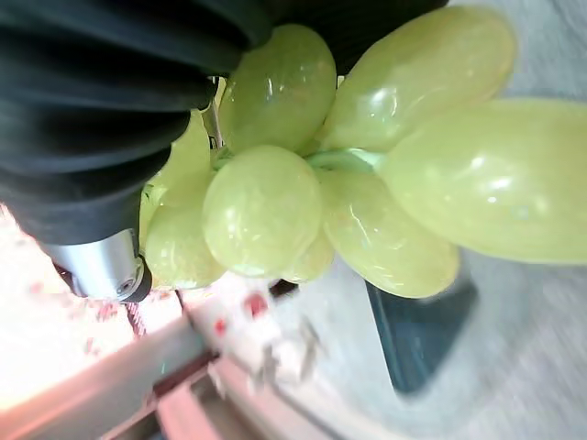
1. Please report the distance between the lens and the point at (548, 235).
1.8 in.
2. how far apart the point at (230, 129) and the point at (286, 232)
1.3 in.
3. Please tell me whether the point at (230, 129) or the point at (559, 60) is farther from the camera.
The point at (559, 60).
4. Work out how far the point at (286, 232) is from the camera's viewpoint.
2.5 in.
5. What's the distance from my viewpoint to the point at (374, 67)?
2.4 in.
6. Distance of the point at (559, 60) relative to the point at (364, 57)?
28.4 in.
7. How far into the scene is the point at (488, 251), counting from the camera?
2.2 in.
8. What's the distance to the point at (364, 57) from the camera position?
2.5 in.
